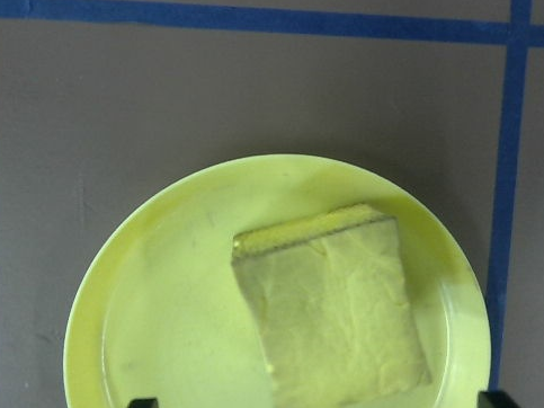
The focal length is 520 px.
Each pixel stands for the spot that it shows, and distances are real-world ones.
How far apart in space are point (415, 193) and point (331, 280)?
0.216 feet

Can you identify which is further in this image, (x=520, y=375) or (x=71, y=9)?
(x=520, y=375)

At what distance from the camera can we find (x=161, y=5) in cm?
22.2

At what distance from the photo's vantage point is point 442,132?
23.6 centimetres

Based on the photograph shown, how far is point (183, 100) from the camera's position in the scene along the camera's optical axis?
227mm

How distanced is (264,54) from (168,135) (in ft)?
0.179

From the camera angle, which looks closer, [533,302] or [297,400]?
[297,400]

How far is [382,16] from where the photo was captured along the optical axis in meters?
0.229

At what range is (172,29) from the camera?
224mm

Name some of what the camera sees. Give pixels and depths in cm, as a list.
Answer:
- yellow block [329, 325]: 20.3 cm
- yellow plate [149, 313]: 23.3 cm

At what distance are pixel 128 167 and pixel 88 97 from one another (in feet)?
0.111

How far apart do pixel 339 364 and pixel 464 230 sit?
9.0cm

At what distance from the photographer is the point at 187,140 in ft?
0.752

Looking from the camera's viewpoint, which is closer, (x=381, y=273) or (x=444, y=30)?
(x=381, y=273)

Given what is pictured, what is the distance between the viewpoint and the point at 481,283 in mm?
246

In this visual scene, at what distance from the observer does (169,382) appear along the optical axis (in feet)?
0.781

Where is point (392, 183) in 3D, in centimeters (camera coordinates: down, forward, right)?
(-0.9, 22.1, 5.1)

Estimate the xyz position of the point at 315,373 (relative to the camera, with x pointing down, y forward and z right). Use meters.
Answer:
(0.067, 0.204, 0.017)
